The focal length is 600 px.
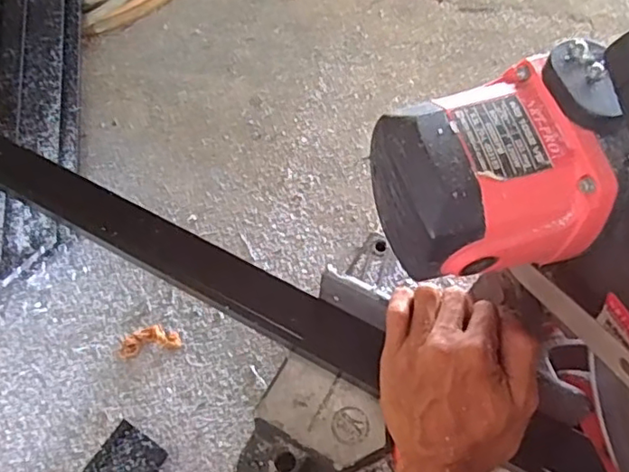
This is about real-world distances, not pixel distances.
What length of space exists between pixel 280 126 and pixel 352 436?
36.0cm

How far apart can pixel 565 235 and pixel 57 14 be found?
23.10 inches

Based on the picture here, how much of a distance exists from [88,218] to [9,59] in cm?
24.3

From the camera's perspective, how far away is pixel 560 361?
1.469 feet

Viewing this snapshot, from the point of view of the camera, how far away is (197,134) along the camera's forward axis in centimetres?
67.2

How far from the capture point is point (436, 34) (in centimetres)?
73.7

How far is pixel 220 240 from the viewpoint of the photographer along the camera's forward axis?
1.994 ft

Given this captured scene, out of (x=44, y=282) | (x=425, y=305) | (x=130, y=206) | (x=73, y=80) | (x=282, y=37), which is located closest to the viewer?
(x=425, y=305)

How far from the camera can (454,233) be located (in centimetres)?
31.6

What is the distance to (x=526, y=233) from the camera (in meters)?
0.327

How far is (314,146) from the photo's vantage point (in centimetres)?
66.3

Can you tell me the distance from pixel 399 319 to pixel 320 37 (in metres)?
0.445

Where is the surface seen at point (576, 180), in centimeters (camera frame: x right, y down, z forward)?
(13.7, -2.9, 31.7)

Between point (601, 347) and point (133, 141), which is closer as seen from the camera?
point (601, 347)

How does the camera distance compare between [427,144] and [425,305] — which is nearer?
[427,144]

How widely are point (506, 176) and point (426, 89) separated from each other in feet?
1.345

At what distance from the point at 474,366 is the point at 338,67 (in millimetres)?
440

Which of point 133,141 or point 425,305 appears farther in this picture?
point 133,141

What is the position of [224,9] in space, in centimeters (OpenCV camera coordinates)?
(-11.5, -28.9, 76.3)

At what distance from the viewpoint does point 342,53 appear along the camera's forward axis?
0.724 m

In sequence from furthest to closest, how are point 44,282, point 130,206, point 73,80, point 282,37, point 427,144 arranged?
point 282,37 → point 73,80 → point 44,282 → point 130,206 → point 427,144

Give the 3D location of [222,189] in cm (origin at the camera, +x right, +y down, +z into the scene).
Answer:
(-9.7, -5.0, 63.8)

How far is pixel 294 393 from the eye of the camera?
460 mm
